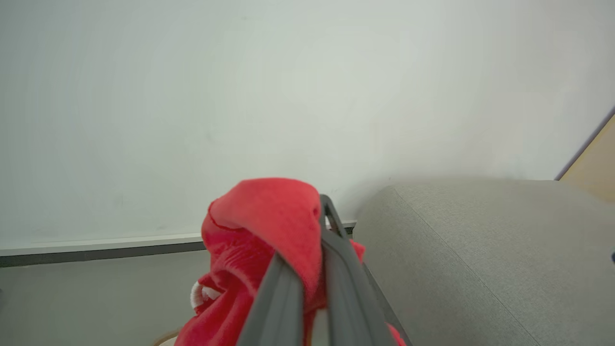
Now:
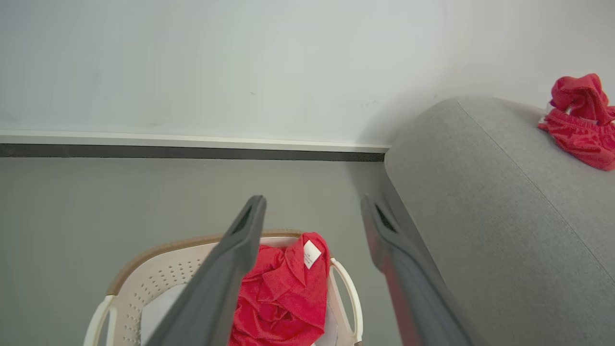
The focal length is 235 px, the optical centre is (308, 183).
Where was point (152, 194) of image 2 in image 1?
[156, 288]
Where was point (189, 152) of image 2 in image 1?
[188, 246]
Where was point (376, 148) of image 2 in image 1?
[346, 223]
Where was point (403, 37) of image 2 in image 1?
[347, 147]
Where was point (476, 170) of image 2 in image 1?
[412, 242]
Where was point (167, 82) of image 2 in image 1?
[174, 197]
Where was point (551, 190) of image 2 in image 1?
[465, 253]
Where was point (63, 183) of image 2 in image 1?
[81, 284]
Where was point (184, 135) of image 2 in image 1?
[184, 233]
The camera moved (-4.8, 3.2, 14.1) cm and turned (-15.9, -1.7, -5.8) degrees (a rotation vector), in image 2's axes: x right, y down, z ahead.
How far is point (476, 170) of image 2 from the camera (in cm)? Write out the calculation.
In image 1: (412, 242)
Lens distortion: small
Without the rotation = (412, 242) rotated by (15.9, 1.7, 5.8) degrees = (413, 186)
Shift in x = 413 - 476 = -63 px
Pixels from centre = 413 - 308 = 105 px
Depth = (focal length × move right - pixels from centre × move ahead) / shift = (235 × (-4.8) - 105 × 14.1) / (-63) = (-1128 - 1480.5) / (-63) = -2608.5 / (-63) = 41.4 cm
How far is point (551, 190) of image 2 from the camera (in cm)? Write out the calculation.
In image 1: (465, 253)
Lens distortion: too large to triangulate
Depth ≈ 34.0 cm
